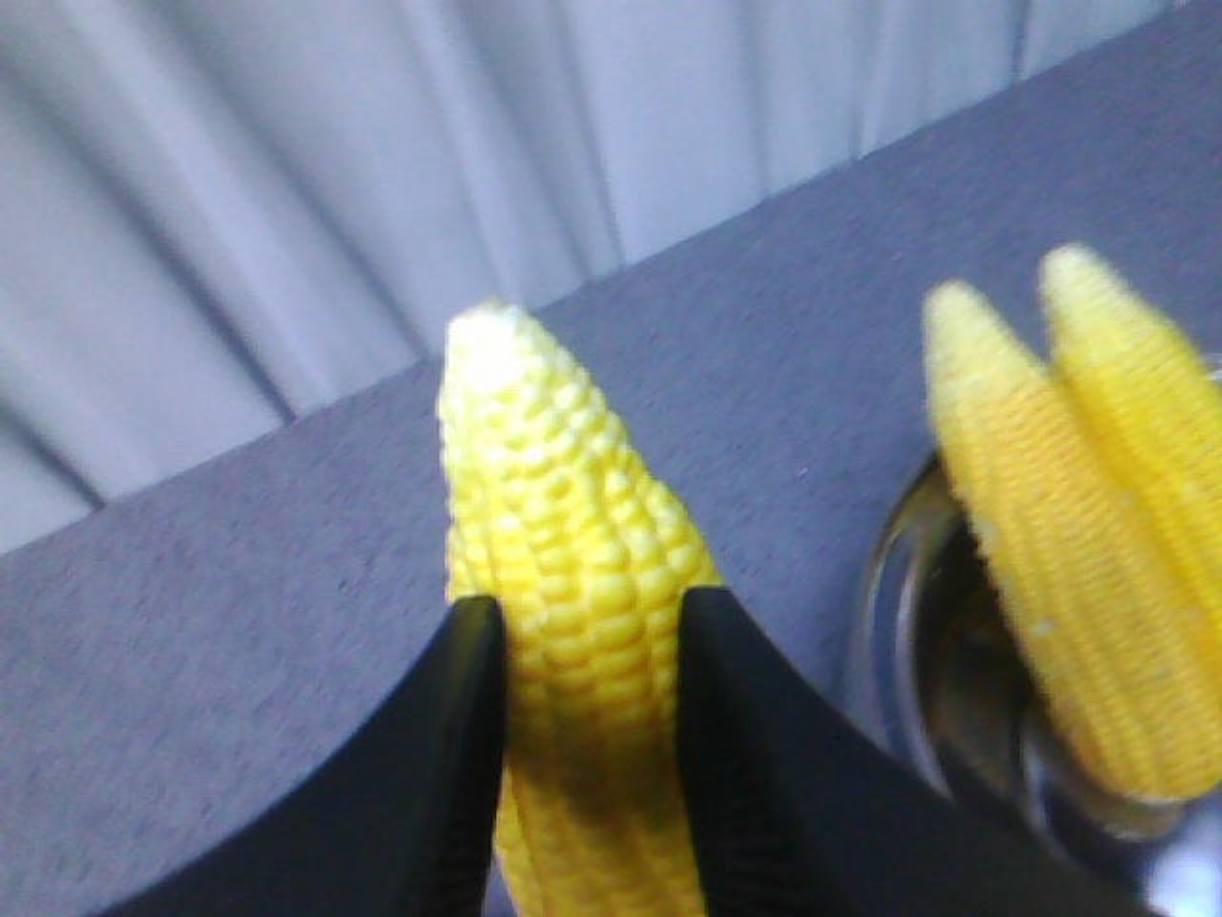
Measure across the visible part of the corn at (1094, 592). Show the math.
Actual size ~ 17.5 cm
Endpoints: (954, 283), (1187, 797)
Size in pixels = sqrt((1187 - 954)**2 + (797 - 283)**2) = 564 px
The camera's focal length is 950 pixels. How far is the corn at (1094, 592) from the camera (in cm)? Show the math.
Distance from the camera = focal length * actual size / size in pixels = 950 * 17.5 / 564 = 29.5 cm
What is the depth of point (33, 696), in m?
0.520
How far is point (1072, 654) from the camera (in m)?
0.288
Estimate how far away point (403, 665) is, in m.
0.480
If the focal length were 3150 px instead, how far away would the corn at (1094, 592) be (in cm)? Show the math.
Distance from the camera = focal length * actual size / size in pixels = 3150 * 17.5 / 564 = 97.7 cm
